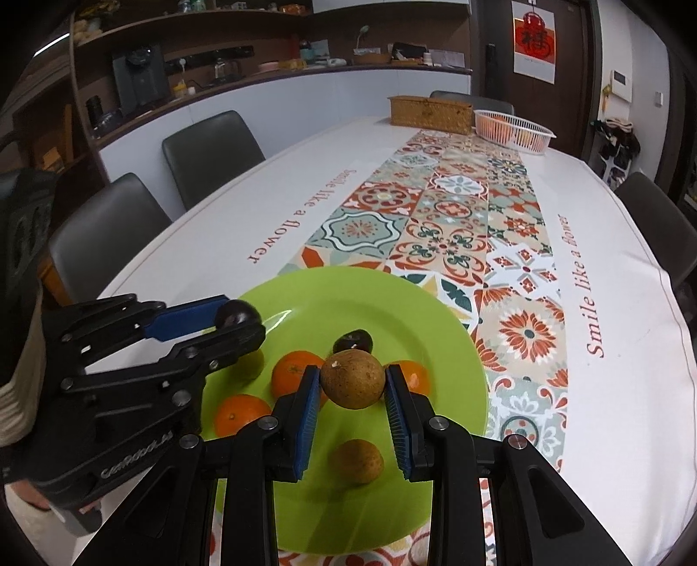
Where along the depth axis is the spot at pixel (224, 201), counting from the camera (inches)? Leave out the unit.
16.8
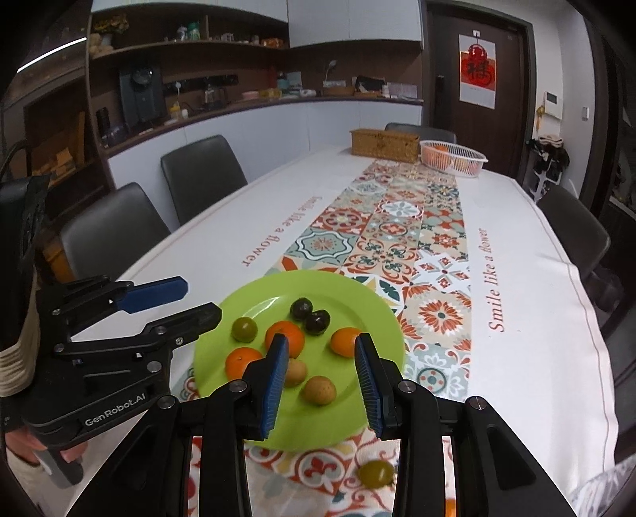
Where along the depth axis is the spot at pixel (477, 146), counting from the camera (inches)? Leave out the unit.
64.6
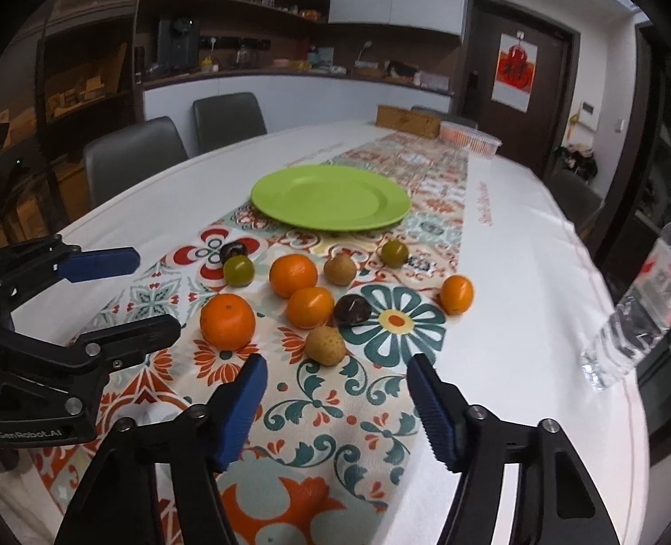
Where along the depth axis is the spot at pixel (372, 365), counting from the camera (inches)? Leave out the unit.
7.3
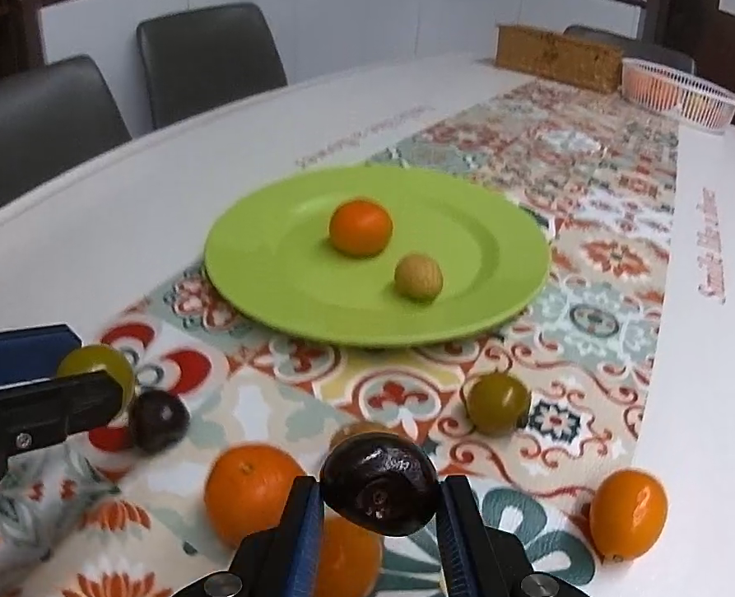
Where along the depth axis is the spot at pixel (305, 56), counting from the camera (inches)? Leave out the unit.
57.0
